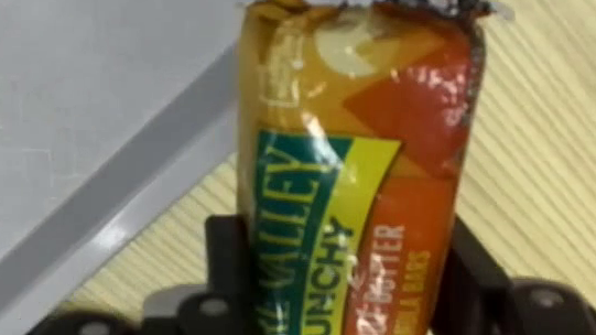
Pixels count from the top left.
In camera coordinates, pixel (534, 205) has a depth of 28.3cm.
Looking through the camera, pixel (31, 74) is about 23.2cm away.
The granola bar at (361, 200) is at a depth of 13.8cm.
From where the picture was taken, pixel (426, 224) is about 14.3cm away.
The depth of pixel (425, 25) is 13.0cm.
